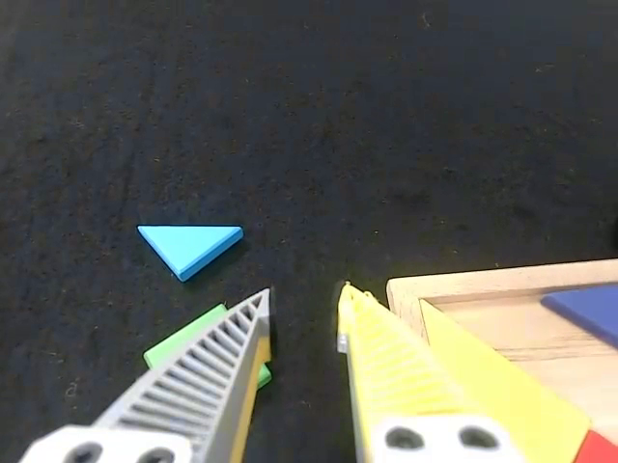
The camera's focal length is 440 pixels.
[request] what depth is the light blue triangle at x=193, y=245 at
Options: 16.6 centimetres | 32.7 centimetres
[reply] 16.6 centimetres
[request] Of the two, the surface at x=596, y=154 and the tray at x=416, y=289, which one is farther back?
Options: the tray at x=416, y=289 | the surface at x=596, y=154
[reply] the surface at x=596, y=154
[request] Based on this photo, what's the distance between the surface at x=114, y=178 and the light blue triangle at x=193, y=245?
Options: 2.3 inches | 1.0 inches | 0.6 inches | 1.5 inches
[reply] 2.3 inches
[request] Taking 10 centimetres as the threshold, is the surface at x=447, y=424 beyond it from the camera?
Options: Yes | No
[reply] No
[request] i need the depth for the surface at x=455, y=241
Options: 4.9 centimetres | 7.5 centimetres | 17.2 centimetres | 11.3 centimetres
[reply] 17.2 centimetres
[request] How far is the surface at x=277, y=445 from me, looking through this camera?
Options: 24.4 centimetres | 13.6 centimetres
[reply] 13.6 centimetres
